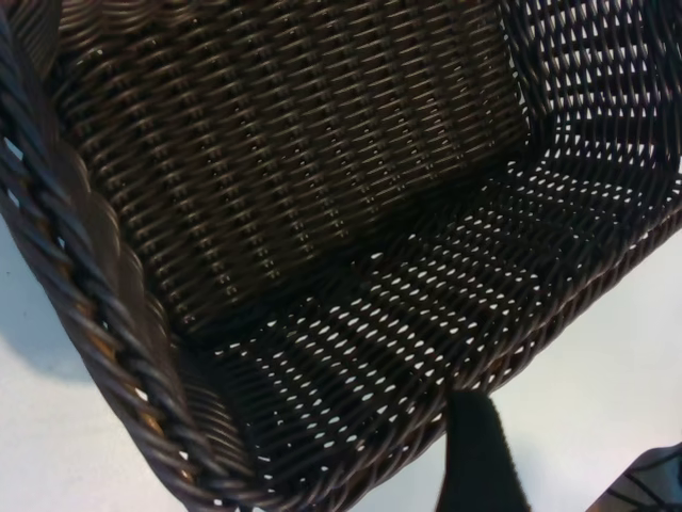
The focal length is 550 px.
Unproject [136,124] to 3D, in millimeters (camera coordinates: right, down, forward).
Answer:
(-98, -55, 256)

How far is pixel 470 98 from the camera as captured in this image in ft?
1.190

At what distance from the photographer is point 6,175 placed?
165mm

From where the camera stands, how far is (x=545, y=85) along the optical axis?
37.1 centimetres

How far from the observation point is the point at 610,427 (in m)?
0.543

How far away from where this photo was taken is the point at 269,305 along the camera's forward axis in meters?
0.310

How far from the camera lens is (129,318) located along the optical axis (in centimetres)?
17.4

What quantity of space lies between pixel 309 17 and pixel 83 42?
0.113 metres

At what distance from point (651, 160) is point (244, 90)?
0.782ft

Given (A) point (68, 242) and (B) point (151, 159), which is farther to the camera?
(B) point (151, 159)

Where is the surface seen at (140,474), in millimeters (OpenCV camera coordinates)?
(-109, 120, 291)

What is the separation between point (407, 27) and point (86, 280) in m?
0.240

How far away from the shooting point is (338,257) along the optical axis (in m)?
0.330

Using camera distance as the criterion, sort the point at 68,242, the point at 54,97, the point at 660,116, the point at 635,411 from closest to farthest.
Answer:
the point at 68,242 < the point at 54,97 < the point at 660,116 < the point at 635,411

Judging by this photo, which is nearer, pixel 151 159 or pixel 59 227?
pixel 59 227

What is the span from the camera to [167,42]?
0.259 meters

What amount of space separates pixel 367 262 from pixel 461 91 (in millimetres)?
129
